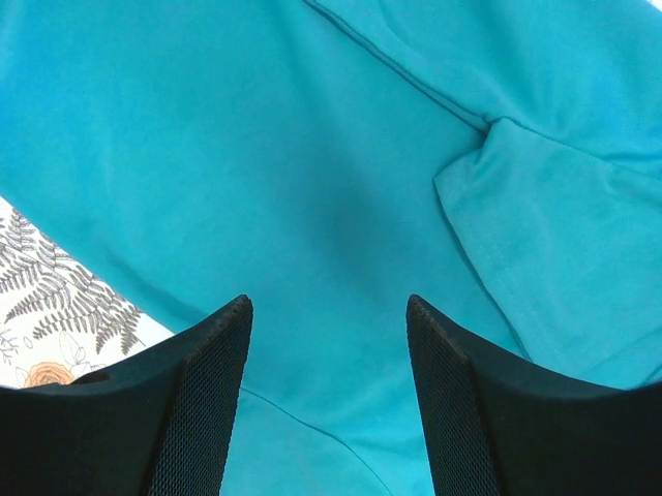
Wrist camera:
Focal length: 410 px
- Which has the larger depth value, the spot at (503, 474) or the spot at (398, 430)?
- the spot at (398, 430)
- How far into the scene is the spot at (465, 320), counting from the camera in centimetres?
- 24.3 cm
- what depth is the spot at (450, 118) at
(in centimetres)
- 22.7 cm
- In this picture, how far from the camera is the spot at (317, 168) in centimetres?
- 23.7 cm
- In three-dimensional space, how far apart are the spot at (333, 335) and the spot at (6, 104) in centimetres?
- 24.5 cm
